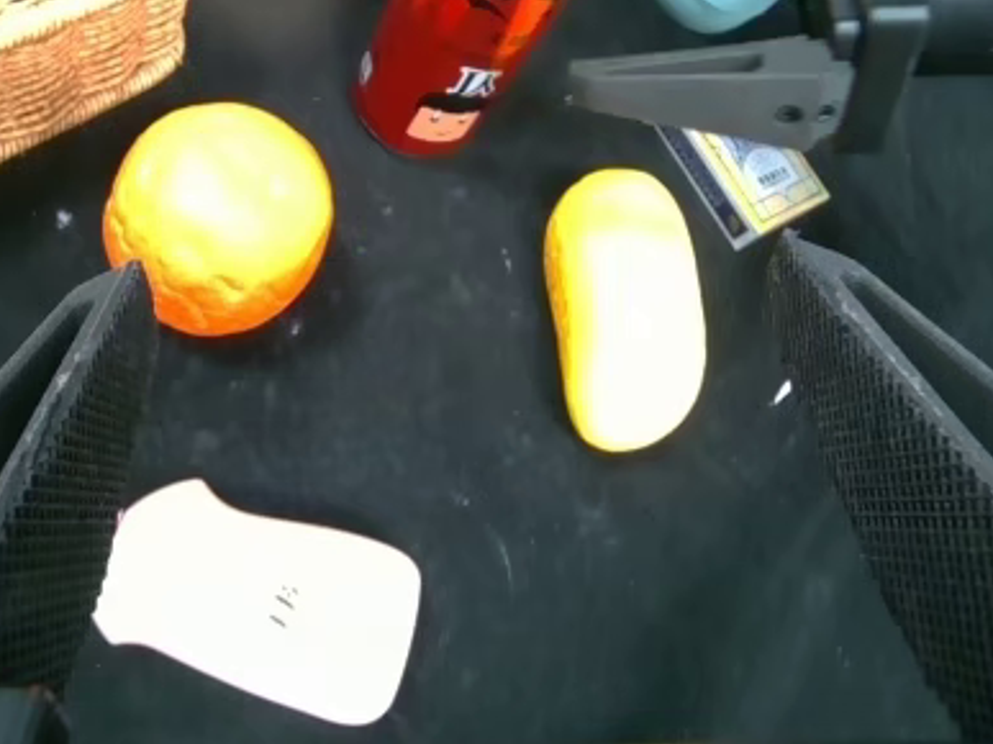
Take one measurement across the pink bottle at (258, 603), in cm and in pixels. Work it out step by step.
Physical size ≈ 4.9 cm
Edge pixels: (231, 686), (287, 520)
Size in pixels = sqrt((287 - 231)^2 + (686 - 520)^2) = 175 px
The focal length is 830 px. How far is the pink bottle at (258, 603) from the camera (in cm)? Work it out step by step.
Distance = focal length * physical size / size in pixels = 830 * 4.9 / 175 = 23.2 cm
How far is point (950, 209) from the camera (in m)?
0.49
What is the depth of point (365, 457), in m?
0.30
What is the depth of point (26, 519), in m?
0.08
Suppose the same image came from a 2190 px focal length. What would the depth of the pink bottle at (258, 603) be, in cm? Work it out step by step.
Distance = focal length * physical size / size in pixels = 2190 * 4.9 / 175 = 61.3 cm
